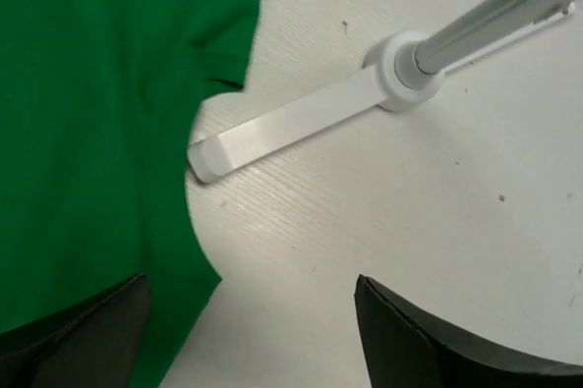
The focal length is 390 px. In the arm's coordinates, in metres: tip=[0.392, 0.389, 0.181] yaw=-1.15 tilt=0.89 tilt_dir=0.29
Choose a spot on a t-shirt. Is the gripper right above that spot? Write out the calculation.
T-shirt: at (79, 93)
Where the gripper would land: (227, 261)
Offset right in the picture ~ -0.104 m
Offset up in the picture ~ 0.115 m
Picture right, in the arm's axes = (cos(yaw), sin(yaw)) = (cos(-1.15), sin(-1.15)) = (0.408, -0.913)
Picture up, in the arm's axes = (-sin(yaw), cos(yaw)) = (0.913, 0.408)
Move = offset right * picture right + offset up * picture up = -0.104 * (0.408, -0.913) + 0.115 * (0.913, 0.408) = (0.063, 0.142) m
Goal = tip + move = (0.392, 0.389) + (0.063, 0.142) = (0.455, 0.531) m
Length of the move = sqrt(0.063**2 + 0.142**2) = 0.155 m
Lined up (within 0.02 m)? 0.155 >= 0.02, so no
